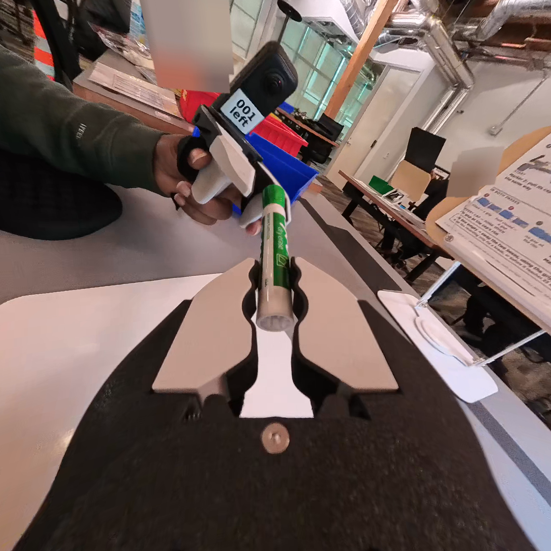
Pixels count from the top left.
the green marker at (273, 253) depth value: 13cm
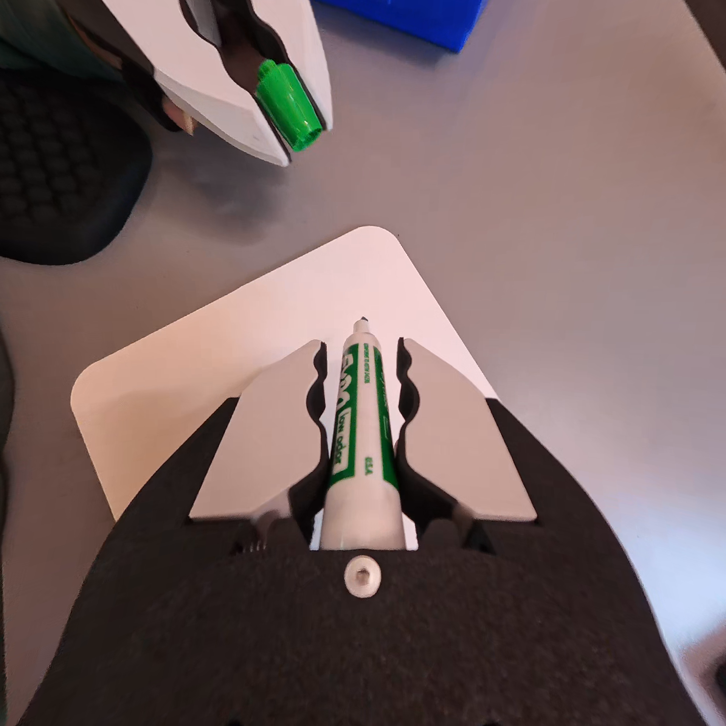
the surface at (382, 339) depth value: 20cm
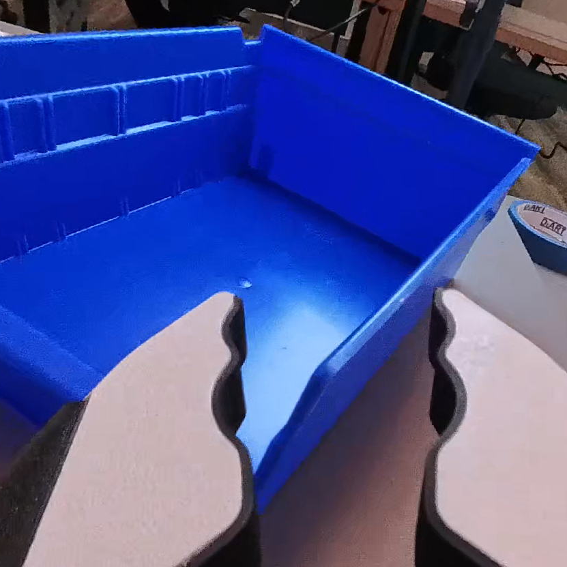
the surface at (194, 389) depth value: 10cm
